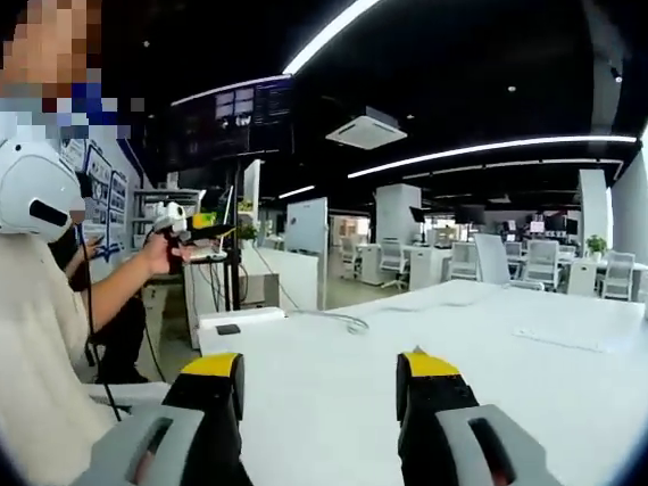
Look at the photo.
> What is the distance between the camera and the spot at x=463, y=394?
0.2 feet.
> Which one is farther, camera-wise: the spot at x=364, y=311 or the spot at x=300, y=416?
The spot at x=364, y=311.
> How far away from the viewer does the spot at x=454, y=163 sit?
14.8 feet.
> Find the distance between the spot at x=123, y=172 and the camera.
9.0 feet.
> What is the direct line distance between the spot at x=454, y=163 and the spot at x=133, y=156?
21.3 feet.
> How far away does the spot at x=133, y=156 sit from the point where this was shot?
10.4 feet.
